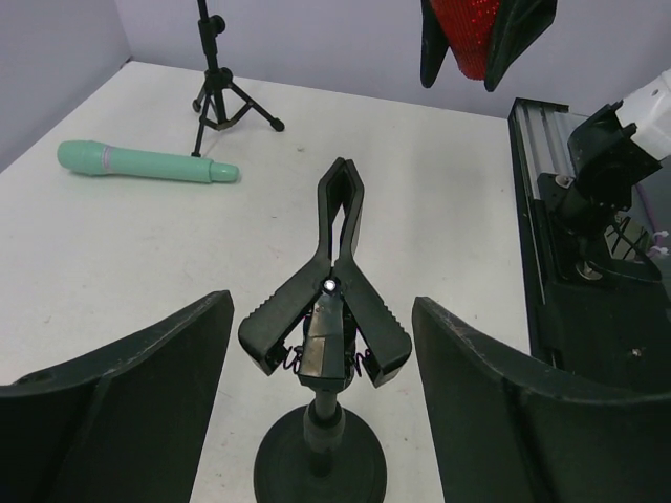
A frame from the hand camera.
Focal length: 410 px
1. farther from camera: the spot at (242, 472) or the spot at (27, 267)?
spot at (27, 267)
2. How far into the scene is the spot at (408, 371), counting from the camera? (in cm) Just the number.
40.5
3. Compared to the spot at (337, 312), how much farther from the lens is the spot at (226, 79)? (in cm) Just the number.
44.1
